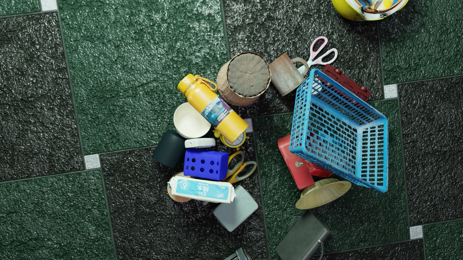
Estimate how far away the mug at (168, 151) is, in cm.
103.4
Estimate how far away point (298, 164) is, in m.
0.973
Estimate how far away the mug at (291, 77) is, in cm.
102.6
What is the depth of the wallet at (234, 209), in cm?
107.2
